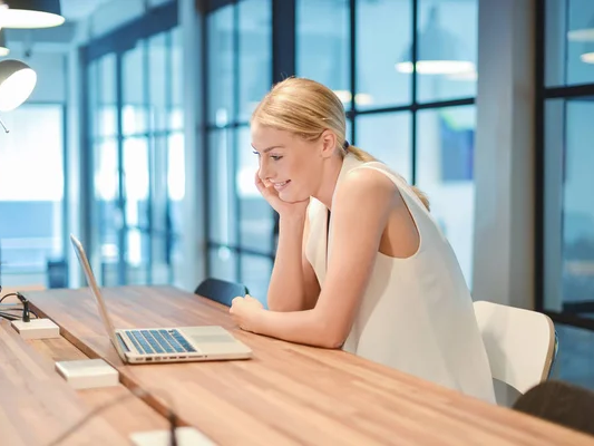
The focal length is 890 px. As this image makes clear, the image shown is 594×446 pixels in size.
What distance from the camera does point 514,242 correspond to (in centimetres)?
334

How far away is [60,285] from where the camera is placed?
8.92m

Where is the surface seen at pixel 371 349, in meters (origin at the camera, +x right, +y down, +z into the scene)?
(0.17, 0.29, 2.04)

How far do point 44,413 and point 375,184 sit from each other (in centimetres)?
86

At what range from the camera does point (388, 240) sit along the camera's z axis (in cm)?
204

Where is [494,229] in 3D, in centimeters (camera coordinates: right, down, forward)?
(75, 2, 339)

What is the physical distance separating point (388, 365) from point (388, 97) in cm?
248

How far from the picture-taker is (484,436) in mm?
1303

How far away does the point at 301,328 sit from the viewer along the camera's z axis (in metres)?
2.00

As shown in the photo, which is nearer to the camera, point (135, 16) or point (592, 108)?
point (592, 108)

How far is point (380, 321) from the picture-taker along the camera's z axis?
2.04 meters

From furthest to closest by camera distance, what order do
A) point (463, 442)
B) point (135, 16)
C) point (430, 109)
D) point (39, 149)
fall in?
1. point (39, 149)
2. point (135, 16)
3. point (430, 109)
4. point (463, 442)

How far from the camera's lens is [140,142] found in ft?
27.7

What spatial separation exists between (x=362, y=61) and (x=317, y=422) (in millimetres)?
3365

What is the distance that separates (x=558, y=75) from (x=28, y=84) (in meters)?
1.90

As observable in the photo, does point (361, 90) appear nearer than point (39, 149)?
Yes

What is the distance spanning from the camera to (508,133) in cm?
332

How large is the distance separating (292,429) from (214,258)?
535 centimetres

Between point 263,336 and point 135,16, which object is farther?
point 135,16

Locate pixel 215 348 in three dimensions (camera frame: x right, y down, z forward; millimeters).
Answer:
(-176, 271, 1925)

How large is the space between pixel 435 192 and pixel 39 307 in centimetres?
230

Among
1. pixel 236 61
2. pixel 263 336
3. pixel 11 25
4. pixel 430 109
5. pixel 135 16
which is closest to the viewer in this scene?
pixel 263 336

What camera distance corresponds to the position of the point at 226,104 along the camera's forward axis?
633cm
